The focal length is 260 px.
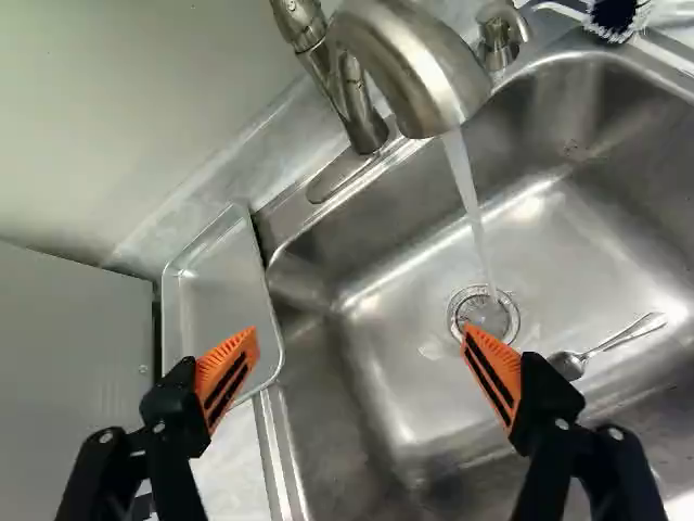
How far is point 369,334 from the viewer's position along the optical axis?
1.723 ft

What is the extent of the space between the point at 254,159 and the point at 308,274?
0.210 metres

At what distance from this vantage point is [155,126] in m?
0.356

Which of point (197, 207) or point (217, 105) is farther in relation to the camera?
point (197, 207)

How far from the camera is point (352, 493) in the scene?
1.118ft

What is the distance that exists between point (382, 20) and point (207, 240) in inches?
18.69

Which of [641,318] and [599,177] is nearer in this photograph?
[641,318]

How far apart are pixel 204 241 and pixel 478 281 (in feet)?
1.712

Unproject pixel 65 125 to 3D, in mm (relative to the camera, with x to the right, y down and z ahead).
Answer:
(-372, -186, 315)

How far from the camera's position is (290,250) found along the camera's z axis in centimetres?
42.6

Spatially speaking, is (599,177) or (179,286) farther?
(179,286)

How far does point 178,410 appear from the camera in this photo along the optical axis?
0.355 feet

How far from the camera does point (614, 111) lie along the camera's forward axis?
1.002 feet

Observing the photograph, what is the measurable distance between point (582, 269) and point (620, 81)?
25.0cm

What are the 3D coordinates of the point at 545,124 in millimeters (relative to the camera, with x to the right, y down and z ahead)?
(274, -212, 370)

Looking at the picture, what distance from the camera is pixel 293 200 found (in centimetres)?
43.9

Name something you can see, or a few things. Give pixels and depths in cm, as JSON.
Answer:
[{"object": "metal spoon", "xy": [622, 338], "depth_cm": 35.5}, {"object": "round drain", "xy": [486, 315], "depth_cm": 45.1}, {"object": "curved brushed-steel faucet", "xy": [407, 71], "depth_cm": 13.2}, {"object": "stainless sink", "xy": [381, 373], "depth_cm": 49.2}]

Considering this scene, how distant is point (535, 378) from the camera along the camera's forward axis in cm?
11.9
